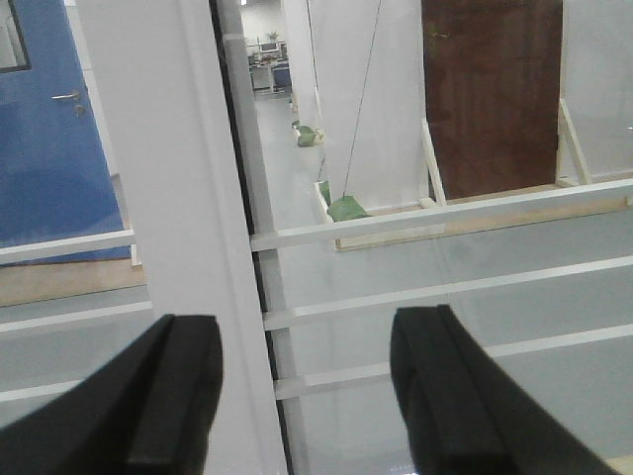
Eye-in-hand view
| the spot at pixel (565, 219) observed depth (centimetres) | 38 |
| camera range to the spot at pixel (494, 445) (centimetres) | 7 |
| the spot at pixel (275, 36) camera distance (centimetres) | 32 |
| distance between the spot at pixel (348, 197) and the spot at pixel (494, 445) (centimetres) | 29 |
| range the spot at pixel (237, 42) to the spot at pixel (565, 219) (centimetres) | 28 |
| depth to the spot at pixel (569, 29) (centimetres) | 34 |
| estimated depth of the spot at pixel (494, 450) (centimetres) | 7 |
